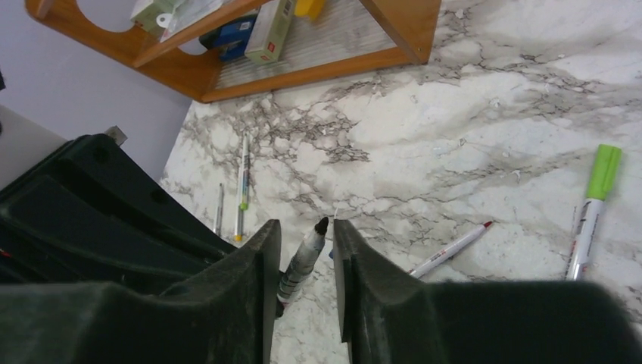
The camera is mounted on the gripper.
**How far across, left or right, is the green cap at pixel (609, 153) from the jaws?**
Estimate: 207 millimetres right.

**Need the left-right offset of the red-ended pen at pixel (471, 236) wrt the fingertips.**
About 132 millimetres right.

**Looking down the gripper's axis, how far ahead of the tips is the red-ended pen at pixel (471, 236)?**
59 millimetres in the pointing direction.

